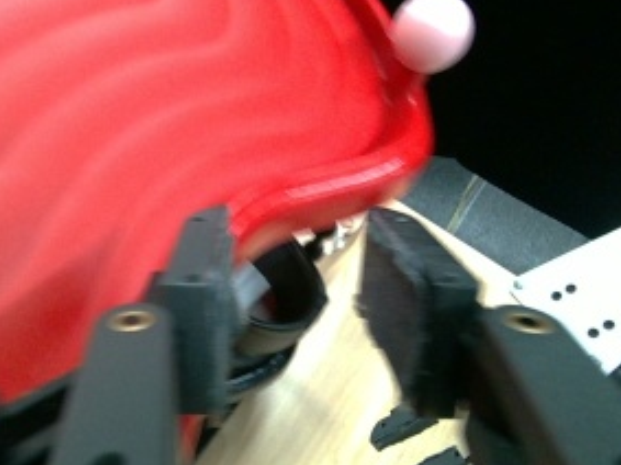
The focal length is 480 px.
Q1. I'd like the distance from the camera to the spot at (249,457). Report lengths in millimetres. Return JSON.
A1. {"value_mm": 404}

Q2. Depth check: is the spot at (106,150) in front of the spot at (266,97) from the camera's point of view? Return JSON.
A2. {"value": true}

Q3. The spot at (347,119) farther than the spot at (128,216) by in millimetres? Return JSON.
A3. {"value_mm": 68}

Q4. Find the depth of the spot at (582,187). Report lengths in millimetres. Return JSON.
A4. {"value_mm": 1336}

Q5. The spot at (479,101) is how far from the camera in millimetres? Return JSON.
A5. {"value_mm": 1303}

